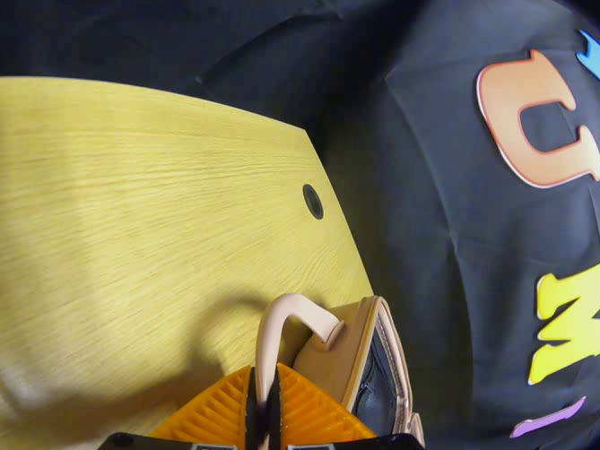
Query: Does this frame include the table? Write 1 for yes and 0 for no.
Result: 1
Query: Give me the range from the camera to the spot at pixel 108,137.
Result: Roughly 13.6 centimetres from the viewpoint.
Query: Which is nearest the camera out of the spot at pixel 447,185 and the spot at pixel 281,237?
Result: Should be the spot at pixel 281,237.
